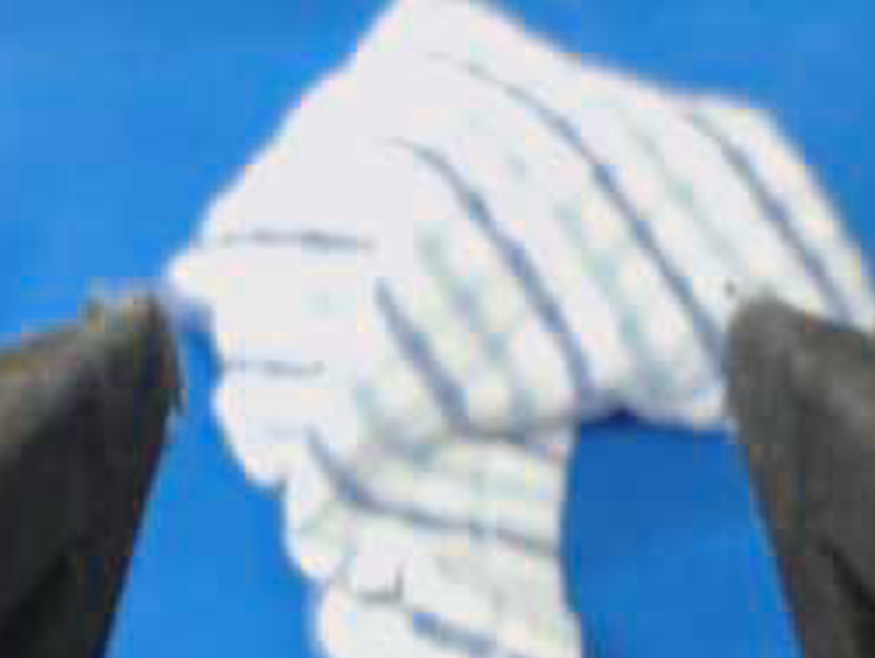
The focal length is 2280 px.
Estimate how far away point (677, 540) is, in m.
0.47
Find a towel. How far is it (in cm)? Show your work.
Position in the image: (495, 239)
Edges: (299, 566), (698, 96)
Apparent size = √((698 - 299)² + (566 - 96)²) = 617 px
Actual size ≈ 13.1 cm
Depth = focal length · actual size / apparent size = 2280 · 13.1 / 617 = 48.4 cm
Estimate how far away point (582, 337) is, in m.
0.46
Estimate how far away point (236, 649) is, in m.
0.45
